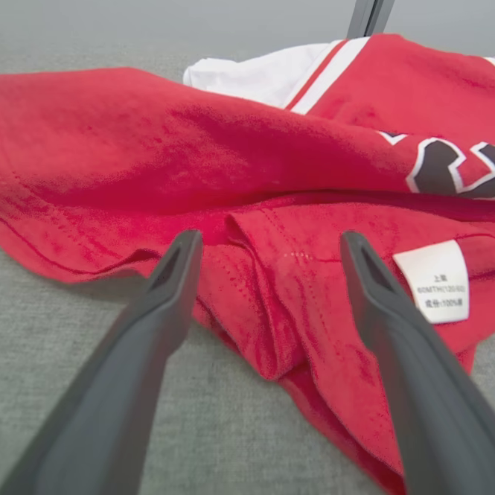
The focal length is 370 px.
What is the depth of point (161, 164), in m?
0.141
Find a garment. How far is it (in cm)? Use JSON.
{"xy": [381, 136], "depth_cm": 14.4}
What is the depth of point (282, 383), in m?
0.121
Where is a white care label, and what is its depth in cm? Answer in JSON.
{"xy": [430, 265], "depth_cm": 14.0}
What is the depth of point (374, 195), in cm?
16.2
